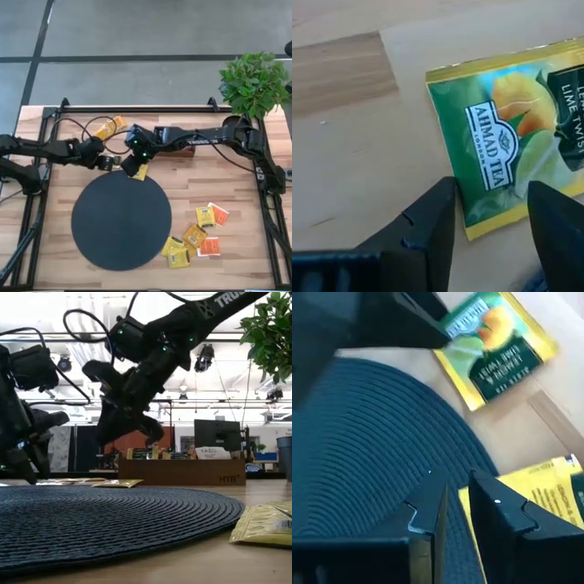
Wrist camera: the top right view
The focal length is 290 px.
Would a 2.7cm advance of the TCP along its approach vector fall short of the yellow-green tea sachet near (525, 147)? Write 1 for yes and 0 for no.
0
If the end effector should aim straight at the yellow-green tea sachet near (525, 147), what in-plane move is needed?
In the plane at right angles to the fingers, the tool must move to align with the yellow-green tea sachet near (525, 147) by 1.3cm to the right and 1.3cm up.
